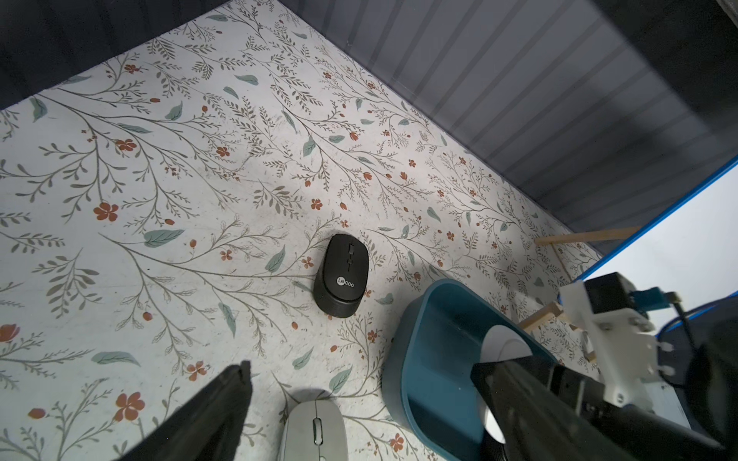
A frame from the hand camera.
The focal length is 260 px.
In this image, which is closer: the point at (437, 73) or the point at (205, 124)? the point at (205, 124)
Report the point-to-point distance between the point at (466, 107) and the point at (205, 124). about 49.3 cm
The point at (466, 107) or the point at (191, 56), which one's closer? the point at (191, 56)
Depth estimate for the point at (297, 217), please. about 33.3 cm
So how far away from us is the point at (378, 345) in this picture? about 31.4 cm
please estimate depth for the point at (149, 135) about 29.2 cm
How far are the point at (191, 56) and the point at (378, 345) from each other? about 44.2 cm
